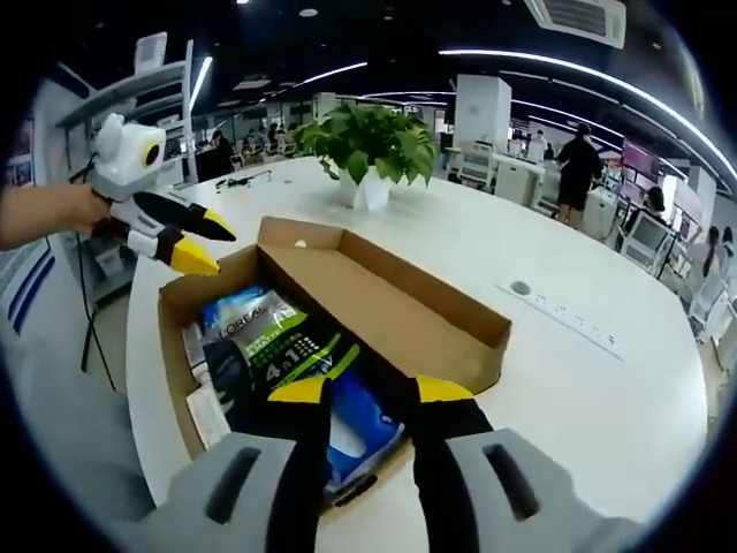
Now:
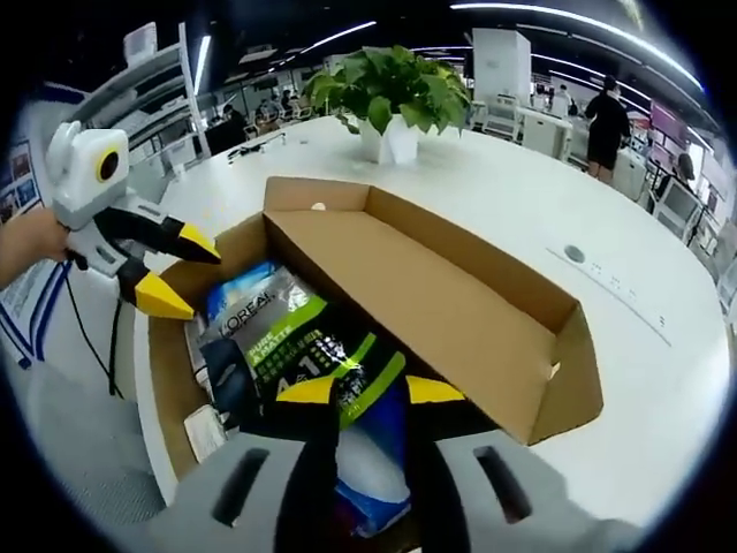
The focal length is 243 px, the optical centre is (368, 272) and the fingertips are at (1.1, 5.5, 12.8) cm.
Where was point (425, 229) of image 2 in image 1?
[386, 267]
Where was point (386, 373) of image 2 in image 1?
[345, 359]
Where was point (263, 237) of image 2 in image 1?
[255, 265]
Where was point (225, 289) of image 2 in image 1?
[219, 304]
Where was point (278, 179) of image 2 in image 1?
[270, 218]
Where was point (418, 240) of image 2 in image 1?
[379, 275]
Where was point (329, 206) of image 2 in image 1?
[309, 244]
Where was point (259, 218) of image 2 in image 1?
[253, 249]
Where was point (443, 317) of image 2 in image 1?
[391, 327]
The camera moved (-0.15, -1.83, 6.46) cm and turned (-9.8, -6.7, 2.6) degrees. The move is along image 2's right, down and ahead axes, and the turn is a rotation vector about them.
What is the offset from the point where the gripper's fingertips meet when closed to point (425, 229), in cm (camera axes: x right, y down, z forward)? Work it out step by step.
In image 1: (386, 267)
Lens distortion: too large to triangulate
Estimated depth ~ 27.3 cm
Right of the camera ~ 6.6 cm
Down from the camera ~ -4.9 cm
From the fingertips = (right, down, depth) - fingertips = (6.6, -4.9, 27.3) - (1.1, 5.5, 12.8) = (5.5, -10.4, 14.5) cm
Would closing now pinch that exact spot? no
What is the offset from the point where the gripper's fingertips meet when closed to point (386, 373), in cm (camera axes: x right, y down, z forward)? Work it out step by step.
In image 1: (345, 359)
Lens distortion: small
Without the rotation = (345, 359) rotated by (9.8, 6.7, -2.6) degrees = (377, 314)
Shift in y = 314 - 373 = -59 px
Pixels from centre = 314 - 272 = 42 px
Depth = (focal length * move down - pixels from centre * move ahead) / shift = (243 * (-1.83) - 42 * 6.46) / (-59) = (-444.69 - 271.32) / (-59) = -716.01 / (-59) = 12.1 cm
Right of the camera ~ 0.9 cm
Down from the camera ~ 5.4 cm
From the fingertips = (right, down, depth) - fingertips = (0.9, 5.4, 12.1) - (1.1, 5.5, 12.8) = (-0.2, -0.1, -0.7) cm
Would closing now pinch that exact spot? yes
